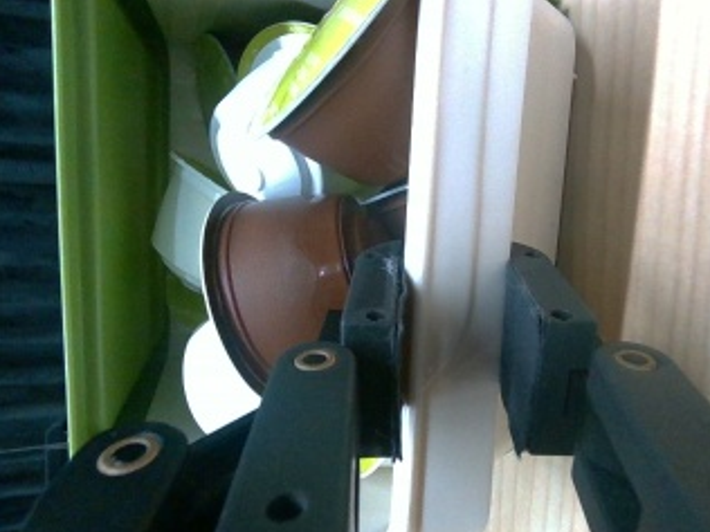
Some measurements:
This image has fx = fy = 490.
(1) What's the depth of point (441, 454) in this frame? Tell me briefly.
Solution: In camera coordinates, point (441, 454) has a depth of 3.6 inches.
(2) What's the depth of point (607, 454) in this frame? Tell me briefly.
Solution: In camera coordinates, point (607, 454) has a depth of 2.6 inches.
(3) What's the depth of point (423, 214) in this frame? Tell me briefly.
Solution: In camera coordinates, point (423, 214) has a depth of 3.4 inches.
